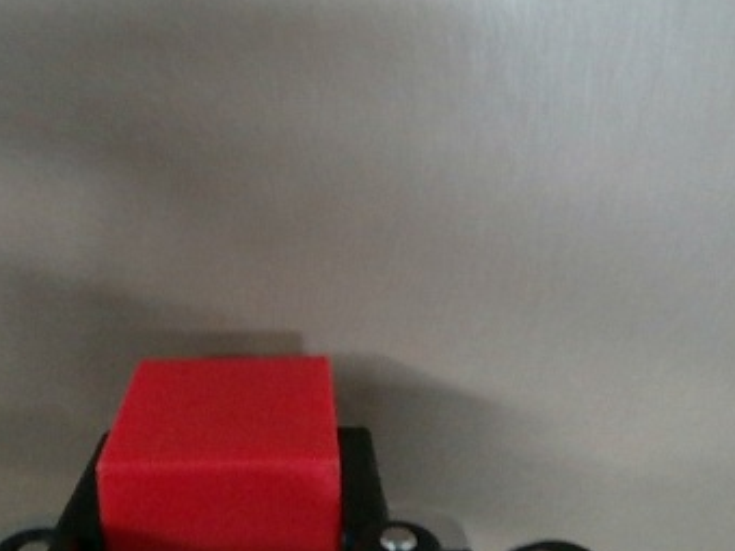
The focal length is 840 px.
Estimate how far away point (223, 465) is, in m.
0.118
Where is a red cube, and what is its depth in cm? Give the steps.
Location: (221, 502)
Edge pixels: (103, 515), (341, 507)
Size in pixels = sqrt((341 - 103)**2 + (515 - 507)**2) = 238 px
Physical size ~ 3.4 cm
Distance from the camera = focal length * physical size / size in pixels = 840 * 3.4 / 238 = 12.0 cm
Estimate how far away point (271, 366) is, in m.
0.148
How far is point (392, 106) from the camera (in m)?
0.153
